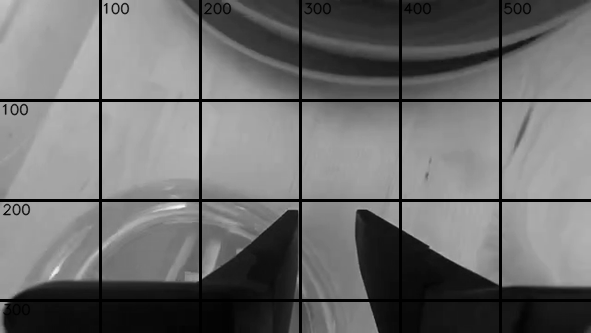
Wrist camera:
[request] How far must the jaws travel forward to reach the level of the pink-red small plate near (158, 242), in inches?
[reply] 1.2 inches
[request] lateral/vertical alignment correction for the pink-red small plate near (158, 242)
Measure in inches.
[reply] 3.2 inches to the left, 1.2 inches down
